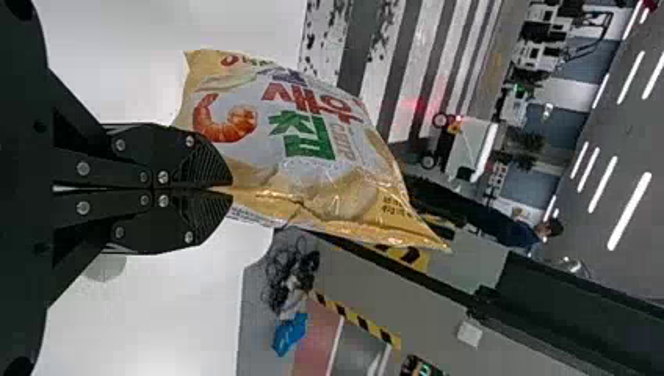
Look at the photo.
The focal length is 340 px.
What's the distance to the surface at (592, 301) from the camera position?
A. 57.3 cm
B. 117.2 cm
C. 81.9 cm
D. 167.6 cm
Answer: B.
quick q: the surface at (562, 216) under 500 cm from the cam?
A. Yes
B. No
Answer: B.
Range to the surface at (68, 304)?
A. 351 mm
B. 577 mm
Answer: A.
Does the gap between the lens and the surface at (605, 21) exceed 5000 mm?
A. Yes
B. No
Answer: A.
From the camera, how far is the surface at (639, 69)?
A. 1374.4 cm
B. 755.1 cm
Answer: B.
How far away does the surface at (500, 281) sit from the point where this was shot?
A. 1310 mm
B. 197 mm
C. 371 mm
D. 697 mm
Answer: A.
